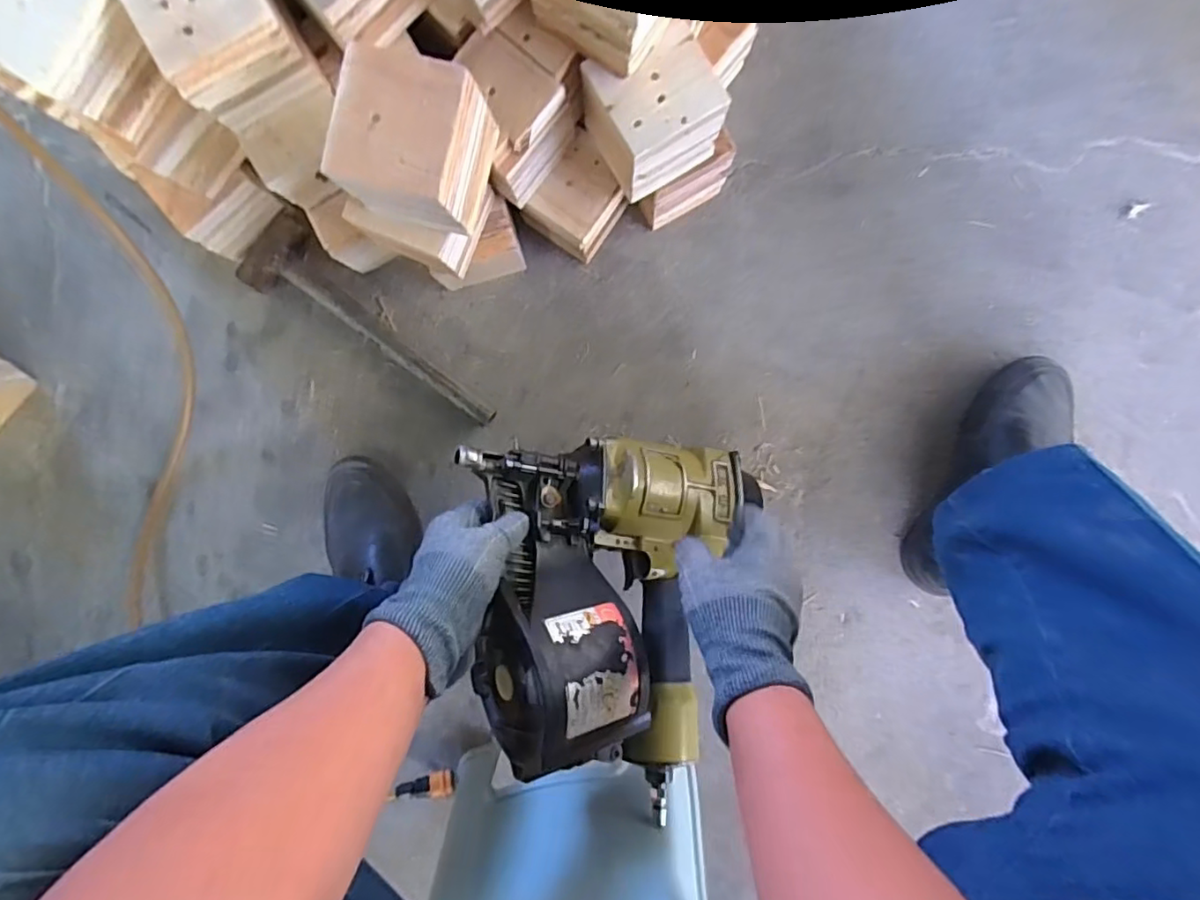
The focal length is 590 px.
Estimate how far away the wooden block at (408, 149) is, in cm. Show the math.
Endpoints: (429, 56), (395, 218)
Actual size ≈ 12.7 cm
Size in the image = √((429 − 395)² + (218 − 56)²) = 166 px
Distance from the camera = focal length × actual size ÷ size in the image = 590 × 12.7 ÷ 166 = 45.1 cm
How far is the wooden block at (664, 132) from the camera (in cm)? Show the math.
Endpoints: (584, 61), (661, 188)
Actual size ≈ 13.4 cm
Size in the image = √((661 − 584)² + (188 − 61)²) = 149 px
Distance from the camera = focal length × actual size ÷ size in the image = 590 × 13.4 ÷ 149 = 53.1 cm
